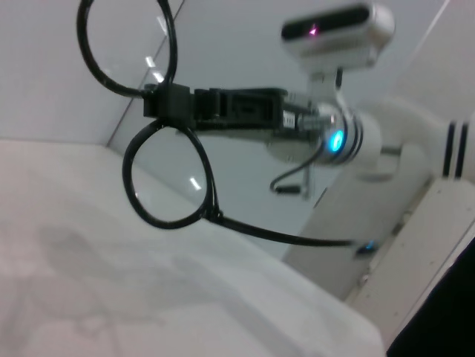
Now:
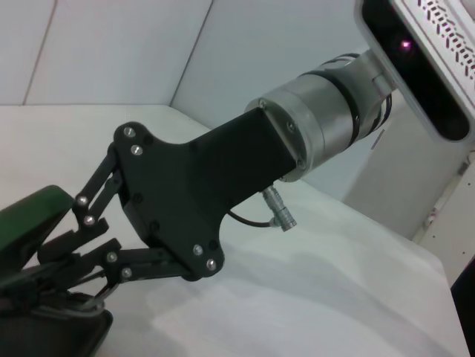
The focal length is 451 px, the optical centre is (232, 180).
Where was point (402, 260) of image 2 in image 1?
[341, 329]
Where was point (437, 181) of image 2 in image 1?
[372, 241]
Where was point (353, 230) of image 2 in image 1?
[292, 294]
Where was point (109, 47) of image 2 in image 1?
[39, 78]
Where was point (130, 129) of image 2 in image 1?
moved
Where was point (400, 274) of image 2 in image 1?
[339, 346]
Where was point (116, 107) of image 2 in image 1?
[43, 143]
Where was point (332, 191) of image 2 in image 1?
[272, 249]
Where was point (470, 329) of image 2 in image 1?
out of view
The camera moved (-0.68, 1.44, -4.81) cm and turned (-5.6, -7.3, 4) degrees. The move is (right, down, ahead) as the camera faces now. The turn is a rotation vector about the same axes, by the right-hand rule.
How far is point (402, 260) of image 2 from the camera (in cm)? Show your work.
In image 1: (341, 329)
Lens distortion: small
Corrected for the turn = (341, 329) rotated by (5.6, 7.3, -4) degrees = (409, 276)
Shift in y = 276 - 260 = 16 px
Pixels from centre = 276 - 180 = 96 px
Depth = (focal length * move down - pixels from centre * move ahead) / shift = (451 * 1.44 - 96 * (-4.81)) / 16 = (649.44 - (-461.76)) / 16 = 1111.2 / 16 = 69.5 cm
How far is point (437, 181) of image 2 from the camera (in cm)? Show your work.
In image 1: (372, 241)
Lens distortion: small
Corrected for the turn = (372, 241) rotated by (5.6, 7.3, -4) degrees = (439, 186)
Shift in y = 186 - 181 = 5 px, too small to triangulate
Depth: about 174.7 cm
